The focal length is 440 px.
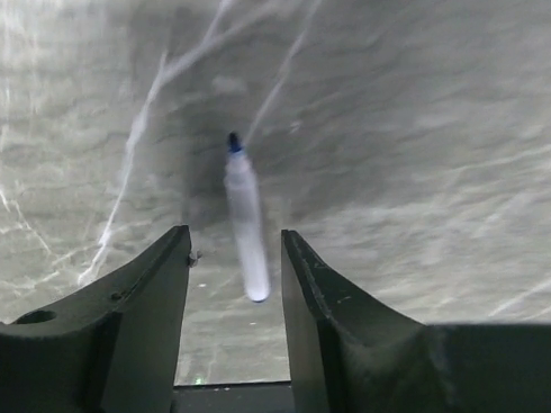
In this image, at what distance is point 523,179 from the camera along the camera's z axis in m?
0.16

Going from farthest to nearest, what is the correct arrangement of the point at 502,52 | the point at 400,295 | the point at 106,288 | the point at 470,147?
the point at 400,295, the point at 470,147, the point at 502,52, the point at 106,288

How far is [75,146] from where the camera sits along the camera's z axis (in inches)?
4.79

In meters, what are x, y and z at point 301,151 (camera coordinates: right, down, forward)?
(0.008, -0.017, 0.134)

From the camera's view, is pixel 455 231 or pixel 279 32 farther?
pixel 455 231

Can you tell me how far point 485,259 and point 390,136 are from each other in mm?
94

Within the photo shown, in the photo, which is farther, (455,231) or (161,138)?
(455,231)

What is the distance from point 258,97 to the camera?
0.12m

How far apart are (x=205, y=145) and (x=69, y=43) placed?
4.5cm

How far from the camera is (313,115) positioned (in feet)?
0.41

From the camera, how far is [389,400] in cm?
4.2

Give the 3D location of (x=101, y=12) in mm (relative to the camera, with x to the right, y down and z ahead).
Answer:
(-39, -43, 94)

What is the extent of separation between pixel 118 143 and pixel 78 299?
0.177 feet

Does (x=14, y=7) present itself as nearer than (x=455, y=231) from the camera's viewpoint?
Yes

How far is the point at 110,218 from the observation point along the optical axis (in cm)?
14.7

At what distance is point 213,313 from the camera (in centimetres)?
20.5

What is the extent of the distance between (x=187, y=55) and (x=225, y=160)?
0.121 ft

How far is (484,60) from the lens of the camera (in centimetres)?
11.6

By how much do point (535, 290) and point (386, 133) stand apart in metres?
0.14

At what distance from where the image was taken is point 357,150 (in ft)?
0.45

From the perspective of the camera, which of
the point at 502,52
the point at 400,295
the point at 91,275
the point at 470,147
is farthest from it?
the point at 400,295

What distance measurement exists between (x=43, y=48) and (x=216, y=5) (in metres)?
0.04

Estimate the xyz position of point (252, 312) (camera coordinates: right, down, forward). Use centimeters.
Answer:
(-1.1, 4.9, 20.8)
